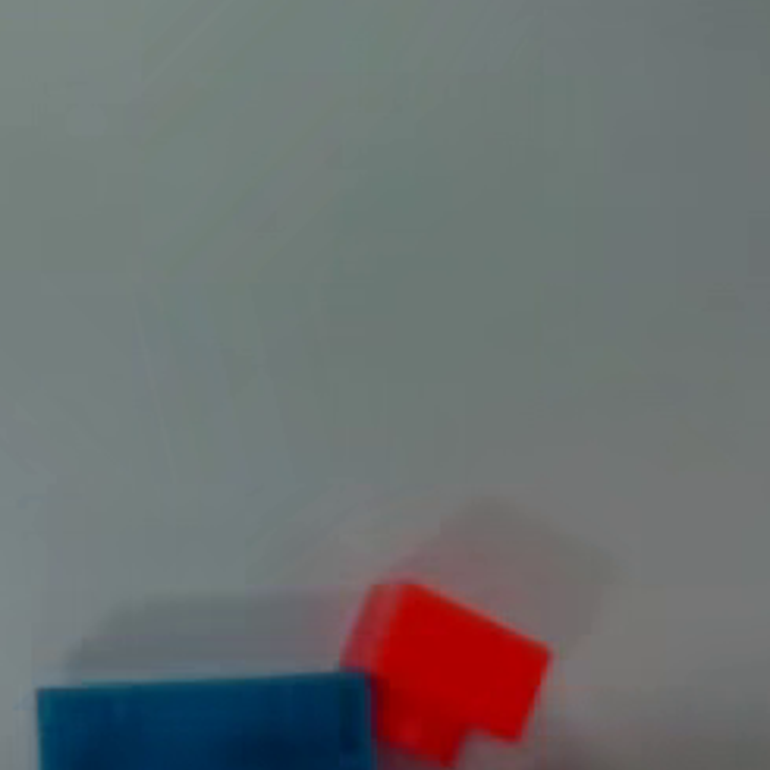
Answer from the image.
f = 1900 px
### For a two-finger grasp, how wide is the red block?
1.8 centimetres

